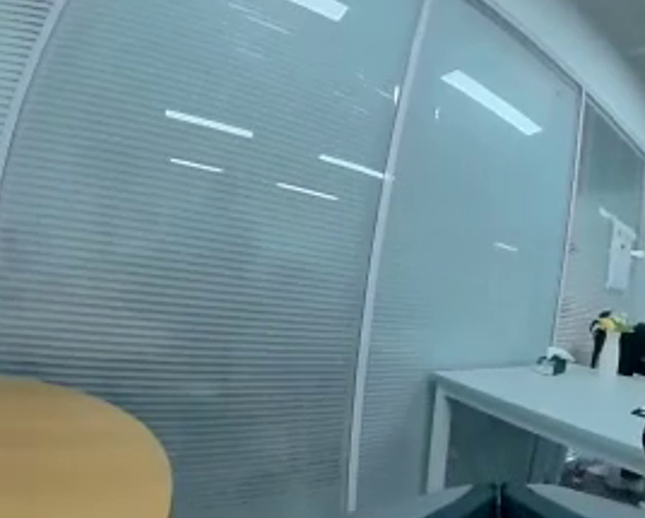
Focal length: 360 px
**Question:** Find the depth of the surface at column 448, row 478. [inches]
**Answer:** Its depth is about 51.3 inches.

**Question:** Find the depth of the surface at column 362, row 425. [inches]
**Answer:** Its depth is about 47.7 inches.

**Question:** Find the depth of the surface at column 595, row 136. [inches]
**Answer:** Its depth is about 65.8 inches.

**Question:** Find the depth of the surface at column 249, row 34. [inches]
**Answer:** Its depth is about 42.9 inches.

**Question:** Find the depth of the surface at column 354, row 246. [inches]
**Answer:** Its depth is about 47.8 inches.

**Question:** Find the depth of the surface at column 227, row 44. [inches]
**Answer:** Its depth is about 42.2 inches.

